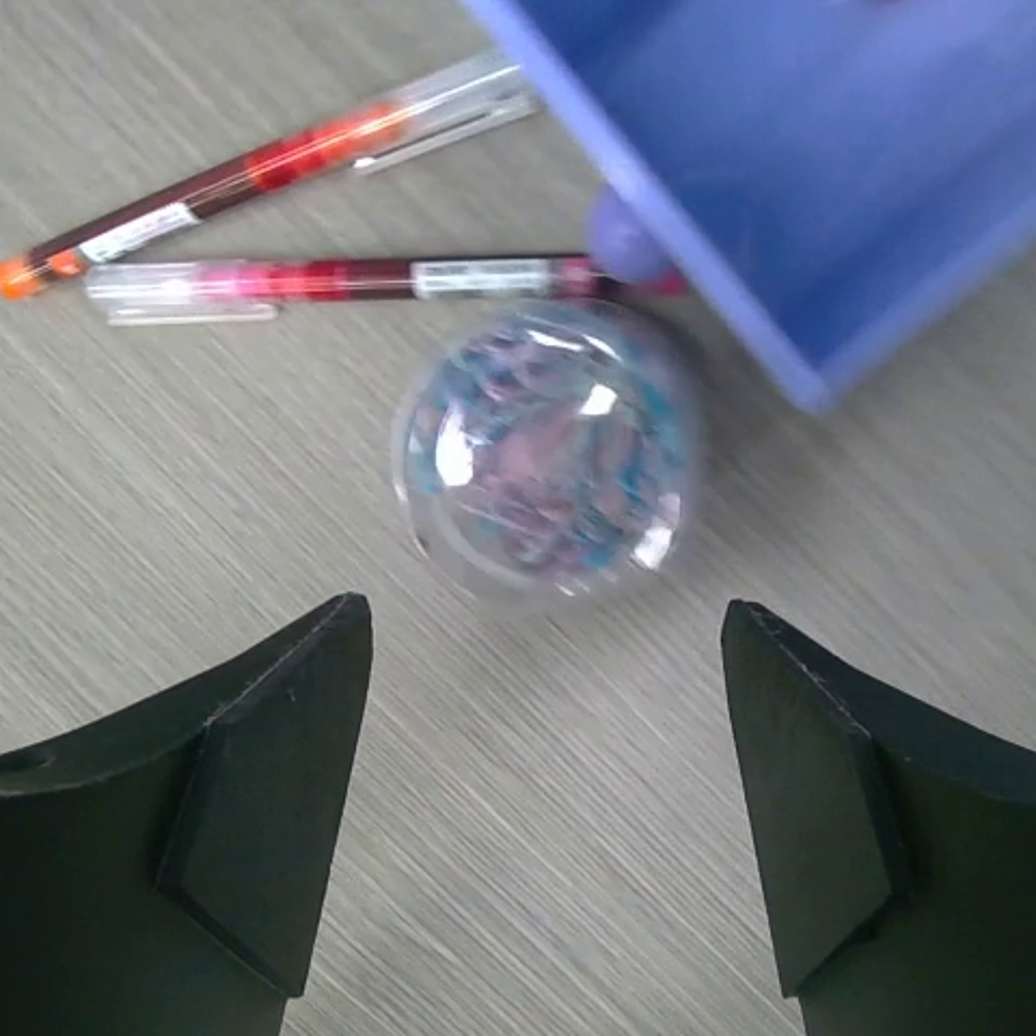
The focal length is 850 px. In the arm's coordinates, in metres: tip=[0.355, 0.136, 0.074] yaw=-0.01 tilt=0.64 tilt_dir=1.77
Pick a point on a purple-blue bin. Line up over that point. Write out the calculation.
Purple-blue bin: pixel (857, 130)
Where the gripper would land: (553, 594)
Error right in the image ≈ 0.056 m
Error up in the image ≈ 0.090 m
Image right, in the arm's axes = (cos(yaw), sin(yaw)) = (cos(-0.01), sin(-0.01)) = (1.000, -0.010)
Image up, in the arm's axes = (-sin(yaw), cos(yaw)) = (0.010, 1.000)
Move = error right × image right + error up × image up = 0.056 × (1.000, -0.010) + 0.090 × (0.010, 1.000) = (0.057, 0.089) m
Target = tip + move = (0.355, 0.136) + (0.057, 0.089) = (0.412, 0.225) m
Distance to move = √(0.057² + 0.089²) = 0.106 m
Already lined up (within 0.02 m)? 0.106 ≥ 0.02, so no
